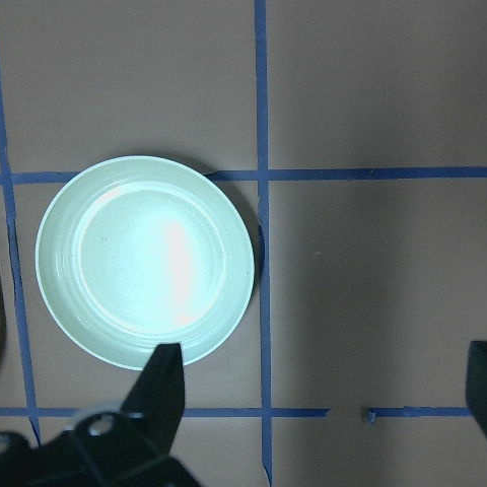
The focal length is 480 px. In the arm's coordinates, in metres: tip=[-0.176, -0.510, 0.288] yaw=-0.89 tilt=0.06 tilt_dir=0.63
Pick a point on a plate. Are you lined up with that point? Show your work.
Plate: pixel (145, 264)
Spot straight below the gripper: (308, 237)
Error right in the image ≈ -0.153 m
Error up in the image ≈ -0.022 m
Image right, in the arm's axes = (cos(yaw), sin(yaw)) = (cos(-0.89), sin(-0.89)) = (0.629, -0.777)
Image up, in the arm's axes = (-sin(yaw), cos(yaw)) = (0.777, 0.629)
Move = error right × image right + error up × image up = -0.153 × (0.629, -0.777) + (-0.022) × (0.777, 0.629) = (-0.113, 0.105) m
Target = tip + move = (-0.176, -0.510) + (-0.113, 0.105) = (-0.289, -0.405) m
Distance to move = √((-0.113)² + 0.105²) = 0.154 m
Lined up (within 0.02 m)? 0.154 ≥ 0.02, so no
